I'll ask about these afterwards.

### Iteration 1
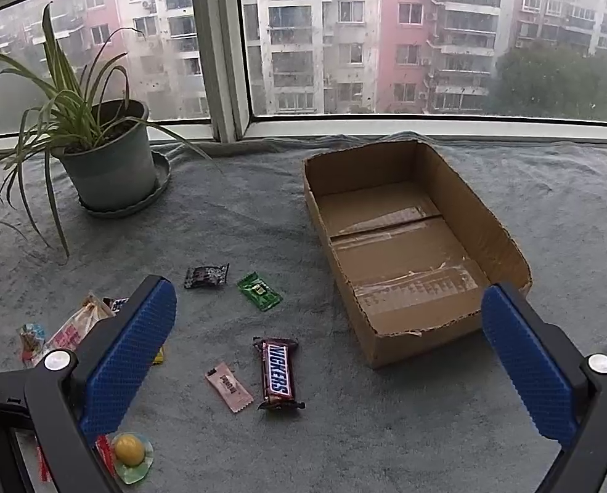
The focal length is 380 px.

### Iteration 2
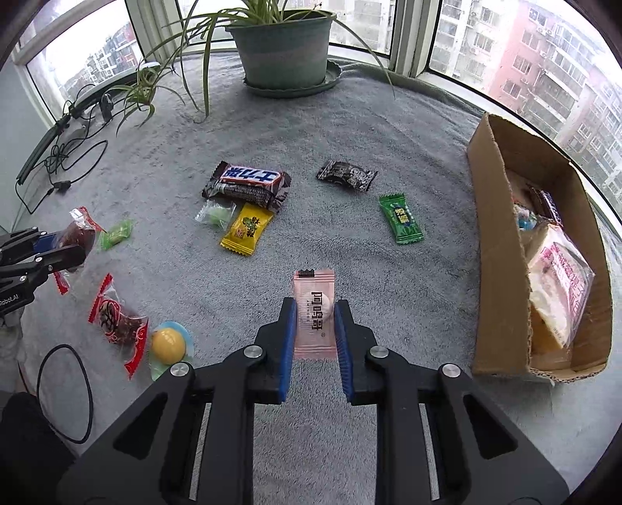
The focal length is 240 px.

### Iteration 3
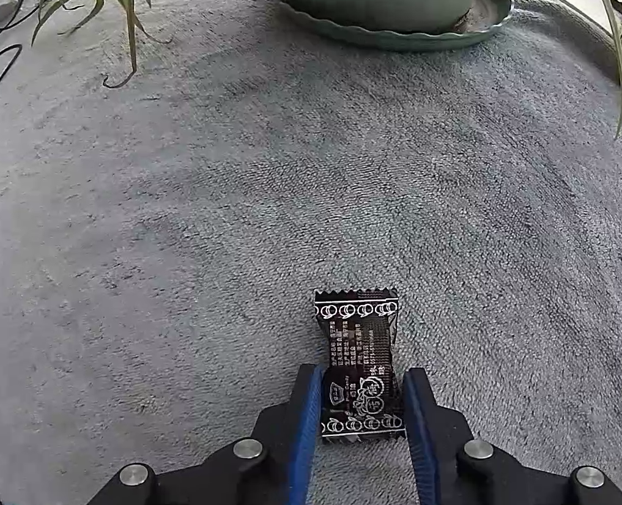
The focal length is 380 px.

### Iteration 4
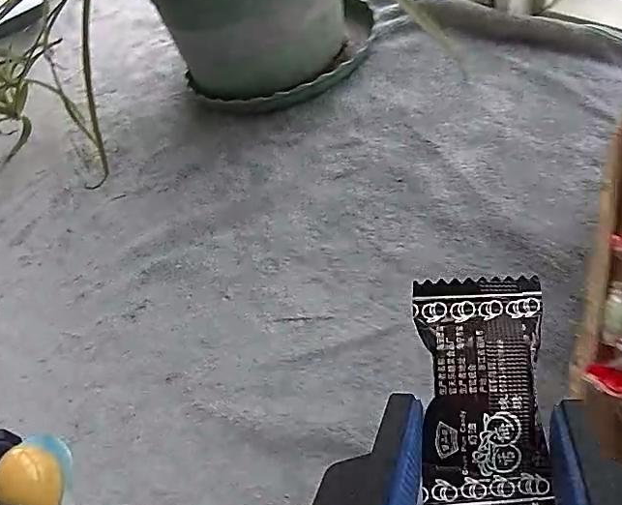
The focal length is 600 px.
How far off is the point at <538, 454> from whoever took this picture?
107 mm.
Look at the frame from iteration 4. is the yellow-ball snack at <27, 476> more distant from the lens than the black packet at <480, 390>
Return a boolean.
True
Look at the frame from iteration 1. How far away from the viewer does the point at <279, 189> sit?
512 mm.
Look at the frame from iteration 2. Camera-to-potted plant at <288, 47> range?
216 mm.
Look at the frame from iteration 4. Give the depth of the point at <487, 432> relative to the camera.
112 mm.
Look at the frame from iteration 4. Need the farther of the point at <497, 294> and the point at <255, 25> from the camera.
The point at <255, 25>.
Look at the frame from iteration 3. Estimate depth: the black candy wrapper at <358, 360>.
118 mm.
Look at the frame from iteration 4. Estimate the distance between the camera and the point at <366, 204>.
333 mm.
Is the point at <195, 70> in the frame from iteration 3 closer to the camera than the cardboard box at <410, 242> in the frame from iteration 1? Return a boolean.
True
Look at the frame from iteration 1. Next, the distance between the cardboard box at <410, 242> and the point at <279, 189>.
191 mm.
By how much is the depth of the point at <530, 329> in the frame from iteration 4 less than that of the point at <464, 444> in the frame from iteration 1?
150 mm.
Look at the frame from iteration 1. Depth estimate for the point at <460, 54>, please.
503 mm.
